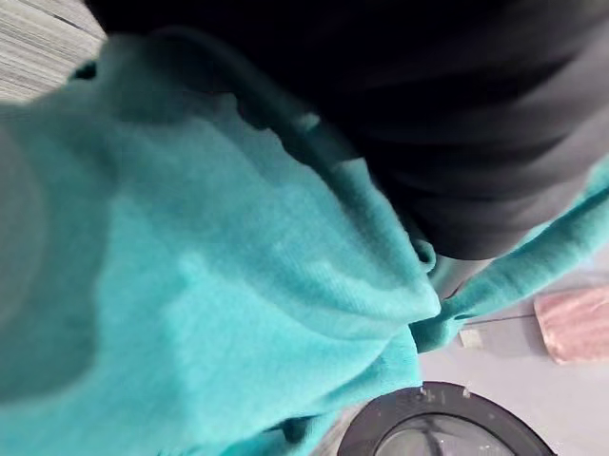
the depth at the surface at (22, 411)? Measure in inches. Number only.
1.5
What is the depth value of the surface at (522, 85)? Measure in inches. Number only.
1.6
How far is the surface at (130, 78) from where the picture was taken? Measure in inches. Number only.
2.0
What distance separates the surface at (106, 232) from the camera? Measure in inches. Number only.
1.9
